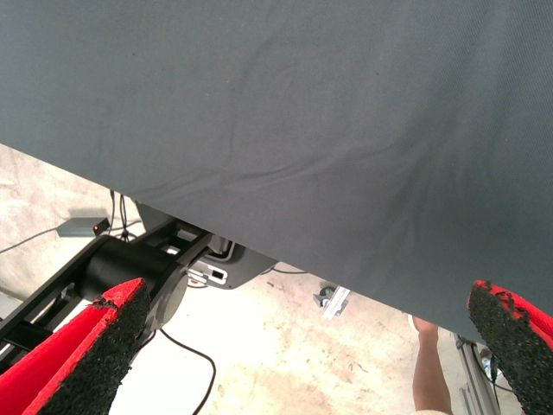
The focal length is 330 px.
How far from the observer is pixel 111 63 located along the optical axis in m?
0.27

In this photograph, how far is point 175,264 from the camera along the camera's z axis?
2.043 feet

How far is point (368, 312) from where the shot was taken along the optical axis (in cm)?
158.8

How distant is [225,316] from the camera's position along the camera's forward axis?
1.77 meters

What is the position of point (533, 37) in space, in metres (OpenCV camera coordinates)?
(0.159, -0.104, 0.207)

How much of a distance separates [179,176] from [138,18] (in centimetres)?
12.9

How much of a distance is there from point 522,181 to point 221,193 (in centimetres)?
24.2

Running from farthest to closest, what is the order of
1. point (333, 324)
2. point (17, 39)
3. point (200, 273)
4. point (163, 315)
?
point (333, 324), point (200, 273), point (163, 315), point (17, 39)

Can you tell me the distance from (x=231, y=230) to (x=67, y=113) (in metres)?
0.18

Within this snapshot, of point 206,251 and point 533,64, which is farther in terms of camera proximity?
point 206,251

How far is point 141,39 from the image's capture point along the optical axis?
25.6 cm

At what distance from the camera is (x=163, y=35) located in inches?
9.91

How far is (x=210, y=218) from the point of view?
12.45 inches

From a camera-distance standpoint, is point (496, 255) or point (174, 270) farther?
point (174, 270)

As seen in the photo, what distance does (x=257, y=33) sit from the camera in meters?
0.24

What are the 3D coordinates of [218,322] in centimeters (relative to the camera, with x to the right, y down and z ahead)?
(-34.7, 65.4, 180.3)

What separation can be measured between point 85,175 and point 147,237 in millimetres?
469

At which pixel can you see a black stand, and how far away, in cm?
(130,268), 58.0 cm
